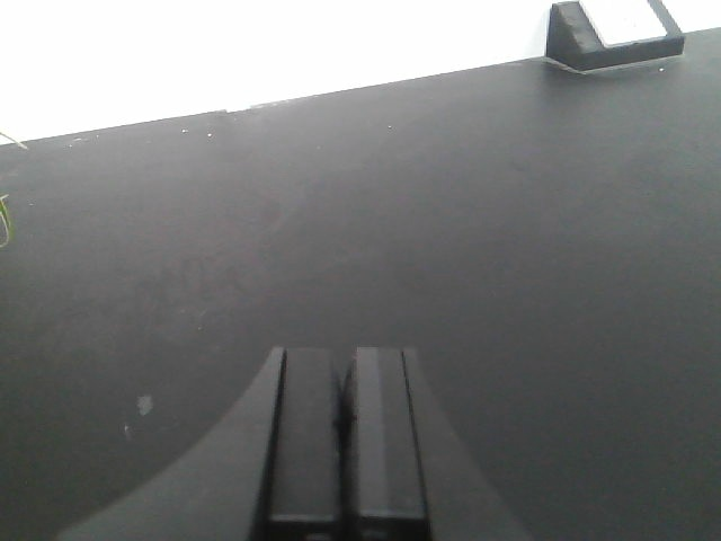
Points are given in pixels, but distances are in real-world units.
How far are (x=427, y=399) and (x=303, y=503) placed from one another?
0.101 ft

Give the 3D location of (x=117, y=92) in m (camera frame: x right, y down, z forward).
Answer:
(-0.313, -0.208, 0.764)

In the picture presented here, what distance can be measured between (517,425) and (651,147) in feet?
1.235

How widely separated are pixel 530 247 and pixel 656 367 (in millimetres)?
135

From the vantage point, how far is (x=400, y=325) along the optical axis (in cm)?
35.6

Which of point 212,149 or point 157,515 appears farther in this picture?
point 212,149

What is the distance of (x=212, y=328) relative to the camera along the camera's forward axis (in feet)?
1.235

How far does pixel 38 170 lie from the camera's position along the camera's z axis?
68.6 centimetres

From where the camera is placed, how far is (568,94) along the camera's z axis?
68.5 centimetres

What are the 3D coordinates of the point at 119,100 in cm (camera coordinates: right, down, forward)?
(-31.2, -19.9, 76.9)

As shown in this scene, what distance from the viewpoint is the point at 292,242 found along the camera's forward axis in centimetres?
46.6

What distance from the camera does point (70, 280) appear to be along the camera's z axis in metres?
0.456

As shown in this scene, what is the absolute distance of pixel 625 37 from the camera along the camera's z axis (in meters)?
0.763

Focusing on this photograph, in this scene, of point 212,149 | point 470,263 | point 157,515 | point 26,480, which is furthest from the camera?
point 212,149

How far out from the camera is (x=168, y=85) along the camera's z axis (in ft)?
2.539

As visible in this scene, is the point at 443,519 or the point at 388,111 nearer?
the point at 443,519

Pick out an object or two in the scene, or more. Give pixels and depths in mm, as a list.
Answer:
- housing (614, 34): 766 mm

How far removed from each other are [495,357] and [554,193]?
21.4 centimetres
